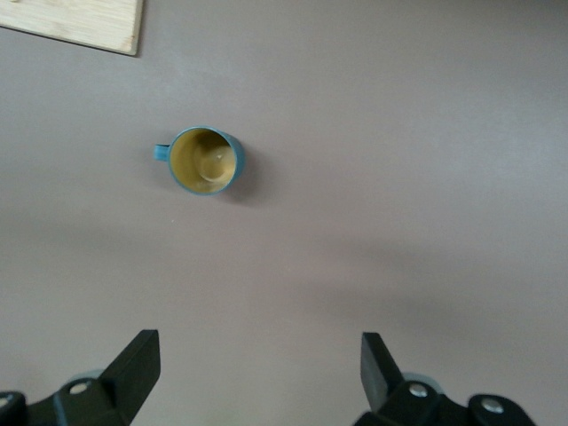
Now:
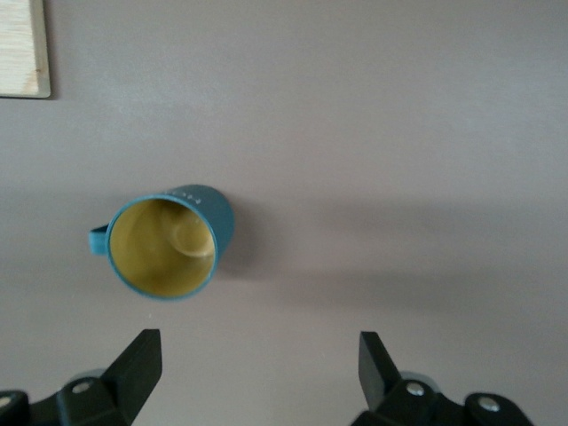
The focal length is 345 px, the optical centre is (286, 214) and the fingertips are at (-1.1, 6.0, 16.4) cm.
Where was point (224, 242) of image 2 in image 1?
[237, 170]
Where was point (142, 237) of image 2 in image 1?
[184, 158]
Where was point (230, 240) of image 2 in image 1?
[241, 173]
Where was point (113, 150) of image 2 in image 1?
[171, 99]
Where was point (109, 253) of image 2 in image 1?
[168, 159]
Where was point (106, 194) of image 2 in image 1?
[161, 128]
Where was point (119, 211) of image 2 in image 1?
[180, 133]
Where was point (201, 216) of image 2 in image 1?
[232, 147]
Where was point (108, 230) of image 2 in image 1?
[171, 144]
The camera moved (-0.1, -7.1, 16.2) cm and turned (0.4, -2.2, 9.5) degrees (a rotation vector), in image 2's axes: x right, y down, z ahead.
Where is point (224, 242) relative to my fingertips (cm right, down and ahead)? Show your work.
In image 1: (237, 170)
Lens distortion: small
With the camera's turn undone = (237, 170) rotated by (-0.4, 2.2, -9.5) degrees = (244, 180)
Parallax in y = 180 - 242 = -62 px
Pixels from centre = 180 - 214 = -34 px
Depth = (focal length * move down - pixels from centre * move ahead) / parallax = (345 * (-7.1) - (-34) * 16.2) / (-62) = (-2449.5 - (-550.8)) / (-62) = -1898.7 / (-62) = 30.6 cm
Right of the camera = (x - centre x) * depth / focal length = (224 - 286) * 30.6 / 345 = -5.5 cm
Down from the camera = (y - centre y) * depth / focal length = (242 - 214) * 30.6 / 345 = 2.5 cm
From the fingertips = (right, down, depth) - fingertips = (-5.5, 2.5, 30.6) - (-1.1, 6.0, 16.4) = (-4.4, -3.5, 14.2) cm
If I closed now, would that point be between the fingertips? no
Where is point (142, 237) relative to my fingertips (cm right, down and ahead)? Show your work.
In image 1: (184, 158)
Lens distortion: small
With the camera's turn undone = (184, 158) rotated by (-0.4, 2.2, -9.5) degrees = (191, 177)
Parallax in y = 177 - 237 = -60 px
Pixels from centre = 177 - 214 = -37 px
Depth = (focal length * move down - pixels from centre * move ahead) / parallax = (345 * (-7.1) - (-37) * 16.2) / (-60) = (-2449.5 - (-599.4)) / (-60) = -1850.1 / (-60) = 30.8 cm
Right of the camera = (x - centre x) * depth / focal length = (142 - 286) * 30.8 / 345 = -12.9 cm
Down from the camera = (y - centre y) * depth / focal length = (237 - 214) * 30.8 / 345 = 2.1 cm
From the fingertips = (right, down, depth) - fingertips = (-12.9, 2.1, 30.8) - (-1.1, 6.0, 16.4) = (-11.8, -3.9, 14.4) cm
If I closed now, would that point be between the fingertips? no
